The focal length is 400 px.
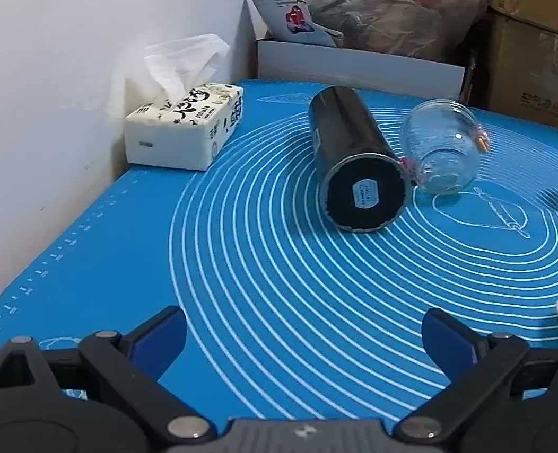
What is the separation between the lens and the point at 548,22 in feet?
1.487

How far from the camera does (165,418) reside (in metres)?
0.063

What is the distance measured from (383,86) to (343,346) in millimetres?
524

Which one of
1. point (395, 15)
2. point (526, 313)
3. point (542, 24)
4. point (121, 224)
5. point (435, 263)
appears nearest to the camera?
point (526, 313)

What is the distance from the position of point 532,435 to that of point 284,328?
0.597 feet

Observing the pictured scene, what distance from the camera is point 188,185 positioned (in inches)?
14.07

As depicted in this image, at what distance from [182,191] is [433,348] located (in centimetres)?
27.3

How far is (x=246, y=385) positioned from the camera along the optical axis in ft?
0.632

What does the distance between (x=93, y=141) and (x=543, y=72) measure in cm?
72.3

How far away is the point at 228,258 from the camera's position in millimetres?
275

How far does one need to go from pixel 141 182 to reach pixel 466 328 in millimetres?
323

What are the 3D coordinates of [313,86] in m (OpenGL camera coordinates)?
(0.056, 0.236, -0.636)

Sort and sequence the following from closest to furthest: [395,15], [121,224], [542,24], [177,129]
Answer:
1. [121,224]
2. [177,129]
3. [542,24]
4. [395,15]

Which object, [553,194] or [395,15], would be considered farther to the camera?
[395,15]

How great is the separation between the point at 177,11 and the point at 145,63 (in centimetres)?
9.3

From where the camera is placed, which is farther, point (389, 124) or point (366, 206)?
point (389, 124)

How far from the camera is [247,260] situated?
0.274m

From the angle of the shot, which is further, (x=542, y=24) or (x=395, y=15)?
(x=395, y=15)

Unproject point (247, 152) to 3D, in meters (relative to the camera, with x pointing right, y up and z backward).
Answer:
(-0.034, 0.078, -0.413)

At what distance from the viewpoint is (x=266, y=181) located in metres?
0.363

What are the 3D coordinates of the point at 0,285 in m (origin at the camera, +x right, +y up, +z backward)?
(-0.219, -0.047, -0.251)

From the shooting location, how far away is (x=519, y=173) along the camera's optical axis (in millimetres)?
399

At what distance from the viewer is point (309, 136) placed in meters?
0.454
